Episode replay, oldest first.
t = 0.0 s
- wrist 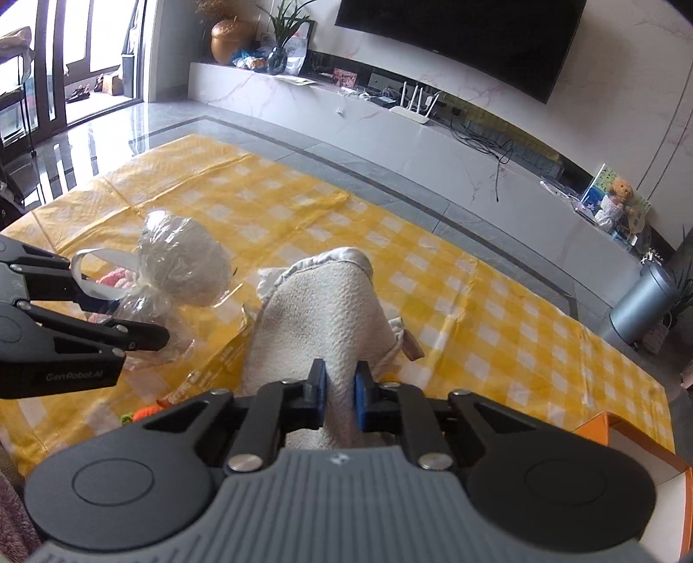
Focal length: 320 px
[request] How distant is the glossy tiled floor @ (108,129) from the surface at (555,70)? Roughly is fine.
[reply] It comes to 2.5m.
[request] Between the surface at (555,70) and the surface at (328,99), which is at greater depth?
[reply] The surface at (328,99) is more distant.
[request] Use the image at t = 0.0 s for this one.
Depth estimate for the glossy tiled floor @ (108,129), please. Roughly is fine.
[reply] Close to 1.5m.
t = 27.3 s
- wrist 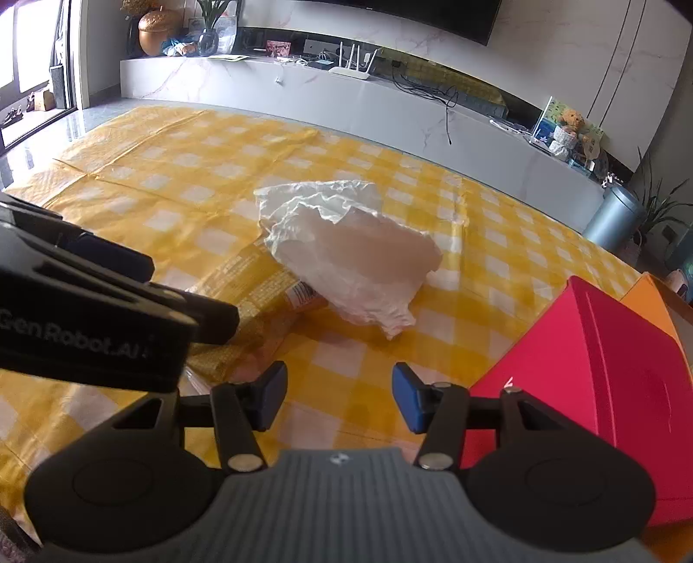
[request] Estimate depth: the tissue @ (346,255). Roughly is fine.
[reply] The camera is 0.2m from the tissue @ (346,255).
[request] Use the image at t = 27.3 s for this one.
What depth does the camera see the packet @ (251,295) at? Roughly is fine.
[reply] Approximately 0.2m.
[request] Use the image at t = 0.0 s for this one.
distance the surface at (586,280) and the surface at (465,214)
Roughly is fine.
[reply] Looks like 0.8m.
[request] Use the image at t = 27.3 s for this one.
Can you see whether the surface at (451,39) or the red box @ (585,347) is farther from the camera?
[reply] Looks like the surface at (451,39).
